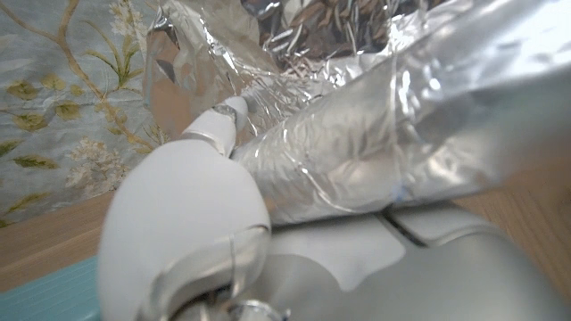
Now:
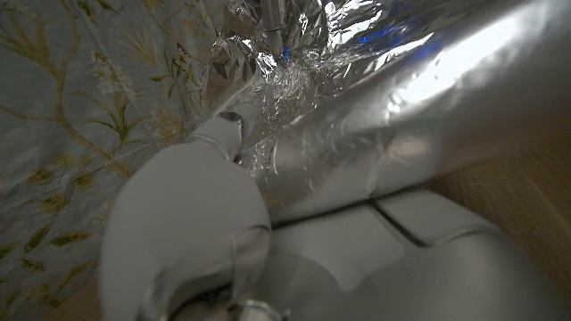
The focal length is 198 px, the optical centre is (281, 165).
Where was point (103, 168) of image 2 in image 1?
[92, 104]
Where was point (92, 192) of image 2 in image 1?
[73, 124]
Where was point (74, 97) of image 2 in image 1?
[82, 25]
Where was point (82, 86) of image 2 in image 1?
[94, 17]
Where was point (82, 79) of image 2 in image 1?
[96, 11]
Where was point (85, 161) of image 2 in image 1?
[75, 92]
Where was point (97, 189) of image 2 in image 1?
[80, 124]
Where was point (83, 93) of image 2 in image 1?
[93, 24]
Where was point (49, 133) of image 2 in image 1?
[45, 51]
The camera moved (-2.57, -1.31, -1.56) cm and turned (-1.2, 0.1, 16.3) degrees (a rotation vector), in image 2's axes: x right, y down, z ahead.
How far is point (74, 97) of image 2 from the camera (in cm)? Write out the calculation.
Same point in image 1: (82, 25)
Lens distortion: small, but non-square pixels can throw off triangulation
Depth ~ 37.2 cm
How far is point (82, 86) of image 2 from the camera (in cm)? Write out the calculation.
Same point in image 1: (94, 17)
Lens distortion: small, but non-square pixels can throw off triangulation
Depth ~ 38.6 cm
